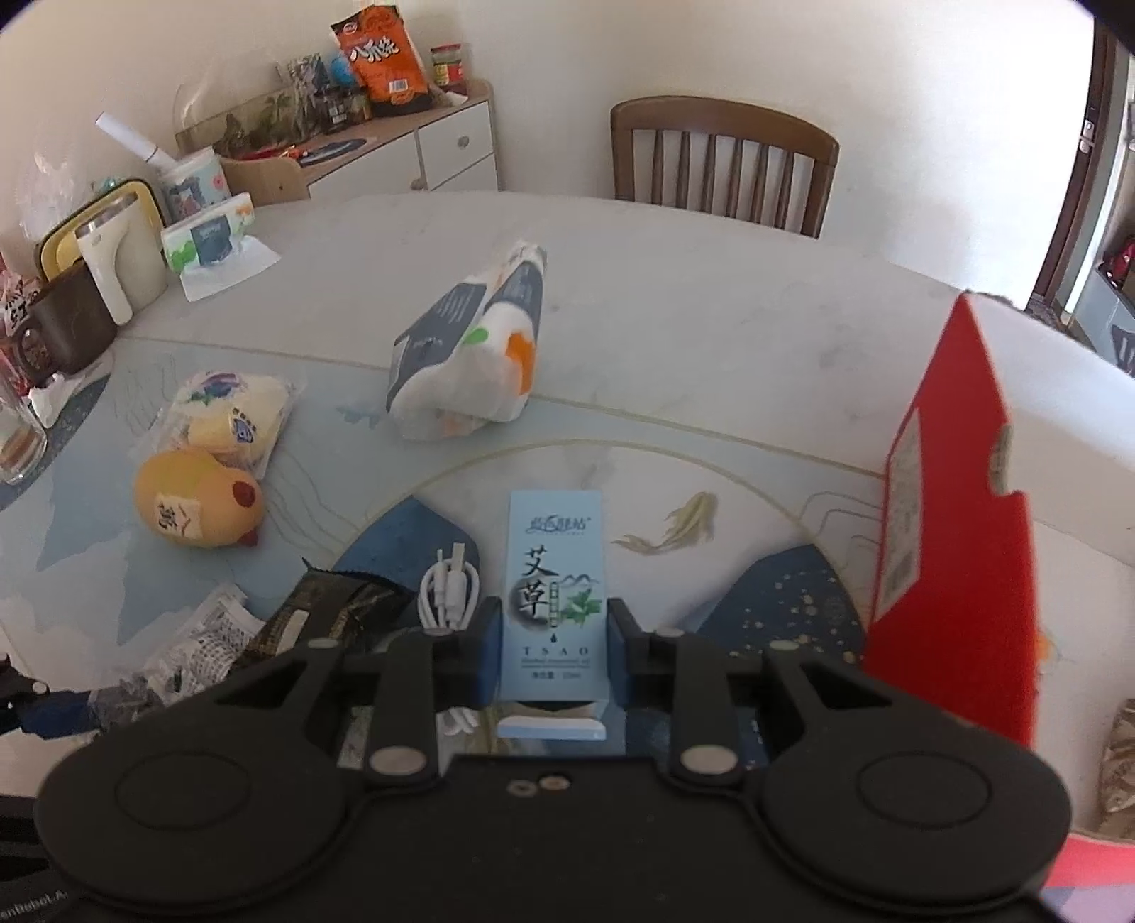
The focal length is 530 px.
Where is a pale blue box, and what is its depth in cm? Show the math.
Location: (553, 649)
Edge pixels: (505, 596), (605, 596)
Span in pixels = 605 - 505 = 100 px
Real span: about 2.6 cm
Depth = focal length * real span / span in pixels = 530 * 2.6 / 100 = 13.8 cm
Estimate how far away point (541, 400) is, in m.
0.29
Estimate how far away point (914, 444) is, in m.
0.20
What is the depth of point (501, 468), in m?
0.26
